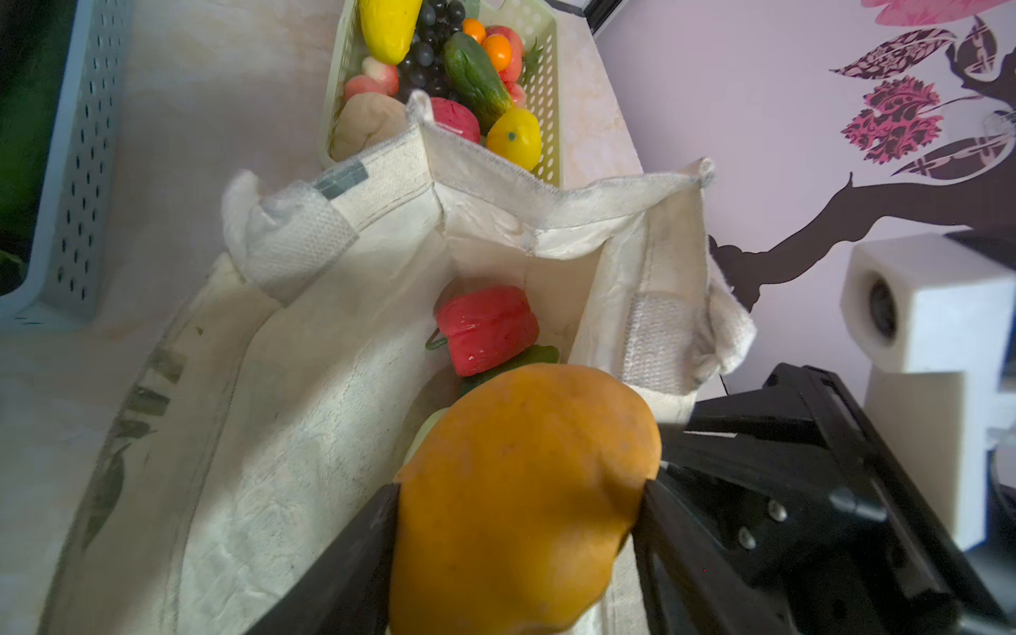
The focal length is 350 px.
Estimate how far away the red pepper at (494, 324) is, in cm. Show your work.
True size ≈ 6.6 cm
Edge pixels: (448, 343), (531, 310)
Size in the image = sqrt((531 - 448)^2 + (343 - 310)^2) = 89 px
Depth = focal length * true size / size in the image = 350 * 6.6 / 89 = 26.0 cm
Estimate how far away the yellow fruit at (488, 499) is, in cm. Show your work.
True size ≈ 5.5 cm
Edge pixels: (399, 496), (639, 506)
Size in the image = sqrt((639 - 399)^2 + (506 - 496)^2) = 240 px
Depth = focal length * true size / size in the image = 350 * 5.5 / 240 = 8.0 cm
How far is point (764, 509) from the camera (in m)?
0.135
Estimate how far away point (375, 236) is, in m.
0.153
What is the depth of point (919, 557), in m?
0.108
